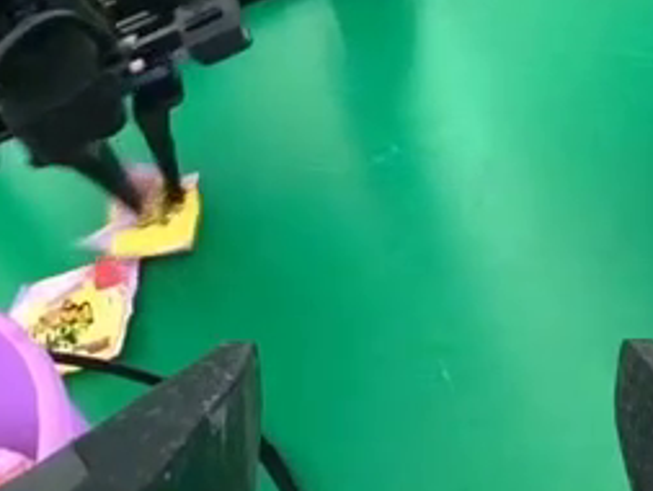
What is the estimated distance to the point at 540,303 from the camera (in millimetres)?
377

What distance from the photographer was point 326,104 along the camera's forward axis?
1.720 ft

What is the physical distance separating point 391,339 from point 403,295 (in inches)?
0.99

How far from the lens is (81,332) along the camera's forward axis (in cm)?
45.0

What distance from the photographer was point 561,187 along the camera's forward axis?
418 millimetres

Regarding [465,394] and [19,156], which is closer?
[465,394]

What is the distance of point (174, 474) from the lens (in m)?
0.071

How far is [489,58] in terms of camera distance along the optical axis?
1.653 feet

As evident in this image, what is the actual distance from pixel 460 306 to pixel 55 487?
1.095 ft

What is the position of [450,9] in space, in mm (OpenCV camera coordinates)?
(82, -155, 549)

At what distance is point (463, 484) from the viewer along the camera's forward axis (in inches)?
13.11

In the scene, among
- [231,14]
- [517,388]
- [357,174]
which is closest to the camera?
[517,388]

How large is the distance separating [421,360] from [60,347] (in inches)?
7.69

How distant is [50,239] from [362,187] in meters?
0.201

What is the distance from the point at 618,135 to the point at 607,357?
0.441ft

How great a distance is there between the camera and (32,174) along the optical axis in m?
0.581

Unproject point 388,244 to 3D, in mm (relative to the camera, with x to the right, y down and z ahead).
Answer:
(32, -1, 431)

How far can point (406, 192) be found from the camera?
0.451 metres

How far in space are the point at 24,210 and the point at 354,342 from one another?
27.2cm

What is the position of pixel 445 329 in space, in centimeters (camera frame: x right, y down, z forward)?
(5.5, 3.8, 38.5)

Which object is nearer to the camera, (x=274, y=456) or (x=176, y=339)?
(x=274, y=456)

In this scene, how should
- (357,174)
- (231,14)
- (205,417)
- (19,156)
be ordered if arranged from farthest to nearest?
(19,156) > (357,174) > (231,14) > (205,417)

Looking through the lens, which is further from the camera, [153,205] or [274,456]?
[153,205]
